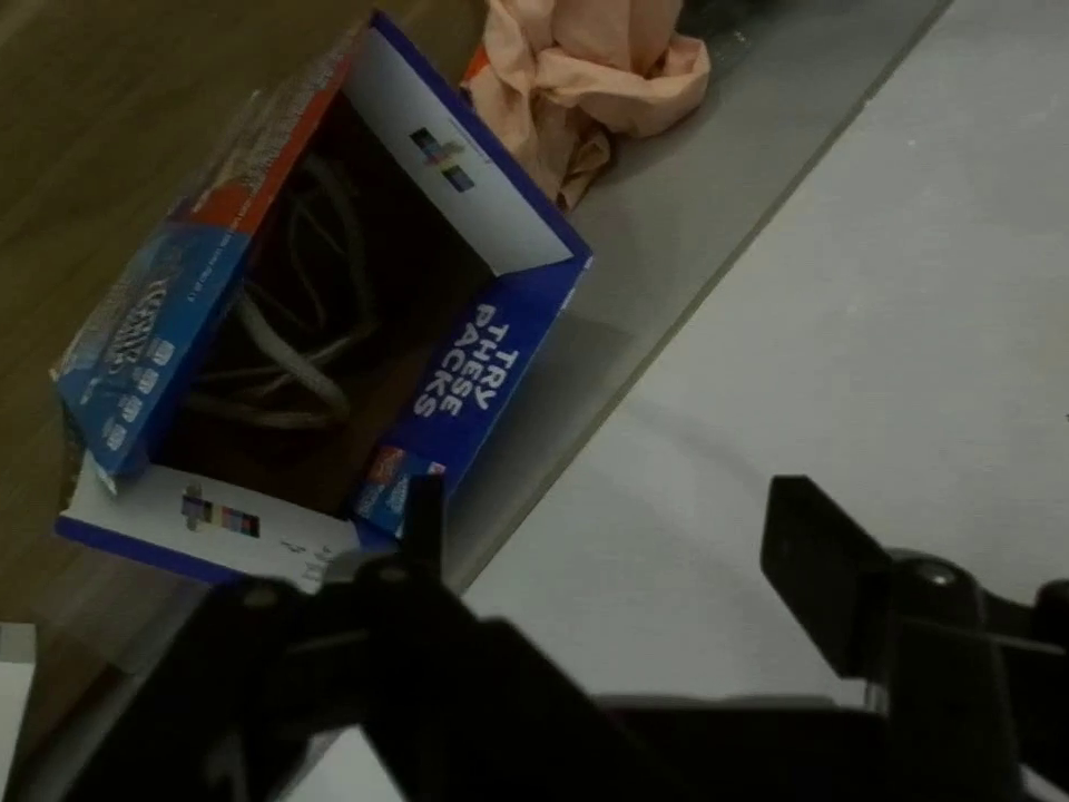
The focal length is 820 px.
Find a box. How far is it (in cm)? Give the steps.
Location: (217, 497)
Edges: (149, 562), (482, 126)
Apparent size = √((482 − 149)² + (562 − 126)²) = 549 px
Real size ≈ 25.8 cm
Distance from the camera = focal length × real size / apparent size = 820 × 25.8 / 549 = 38.5 cm
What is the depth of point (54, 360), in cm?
54.2
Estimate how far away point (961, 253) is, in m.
0.378
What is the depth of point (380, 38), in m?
0.374
